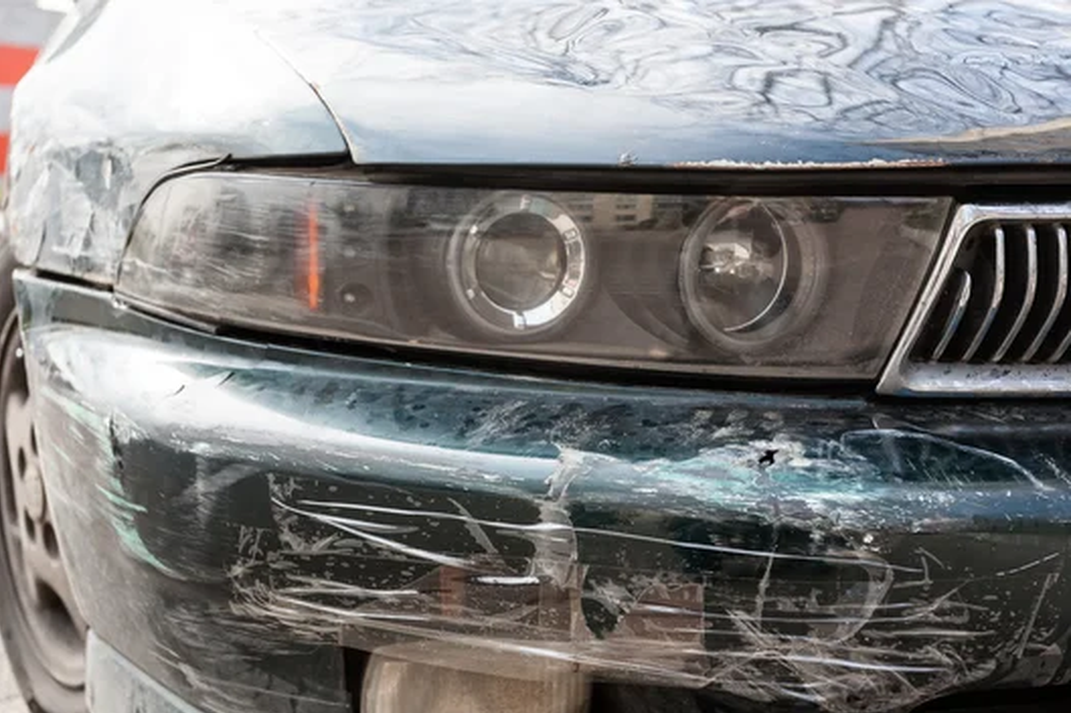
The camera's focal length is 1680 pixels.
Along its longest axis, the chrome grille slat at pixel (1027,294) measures 0.3 feet.
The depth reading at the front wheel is 5.5 feet.
